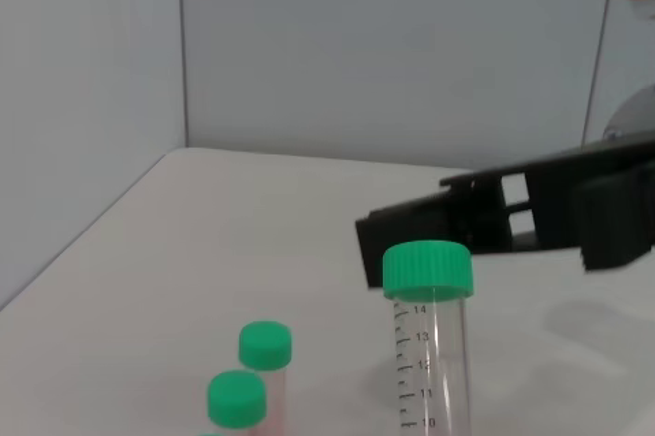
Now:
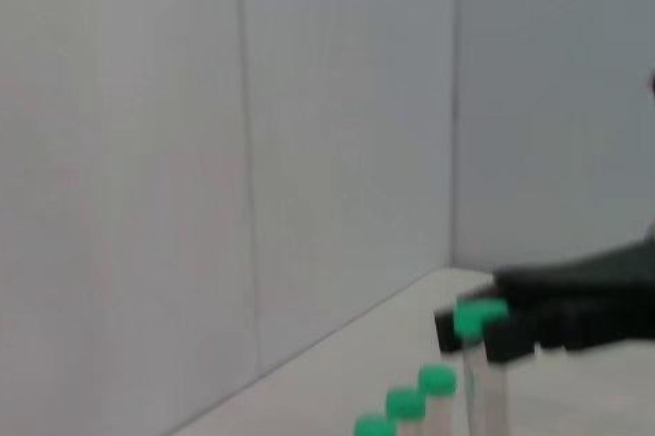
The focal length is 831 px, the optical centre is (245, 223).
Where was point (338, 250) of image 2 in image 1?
[62, 143]
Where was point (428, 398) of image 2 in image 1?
[262, 370]
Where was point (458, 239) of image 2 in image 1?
[193, 112]
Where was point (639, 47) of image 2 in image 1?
out of view
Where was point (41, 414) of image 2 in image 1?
out of view
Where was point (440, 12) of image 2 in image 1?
out of view
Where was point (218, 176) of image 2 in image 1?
out of view
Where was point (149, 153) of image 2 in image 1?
out of view
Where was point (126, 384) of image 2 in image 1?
out of view
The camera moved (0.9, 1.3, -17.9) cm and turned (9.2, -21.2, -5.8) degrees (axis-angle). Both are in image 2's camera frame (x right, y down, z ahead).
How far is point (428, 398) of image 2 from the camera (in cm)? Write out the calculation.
Match in image 1: (262, 370)
Lens distortion: small
With the camera's turn undone = (262, 370) rotated by (-9.2, 21.2, 5.8) degrees = (571, 550)
Shift in y = 550 − 398 = 152 px
Pixels from centre = 550 − 223 = 327 px
Depth = (focal length × move down − pixels from centre × move ahead) / shift = (831 × 1.3 − 327 × (-17.9)) / 152 = (1080.3 − (-5853.3)) / 152 = 6933.6 / 152 = 45.6 cm
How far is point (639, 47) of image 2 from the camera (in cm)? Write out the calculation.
Match in image 1: out of view, so can't triangulate
Depth by eye ≈ 81.9 cm
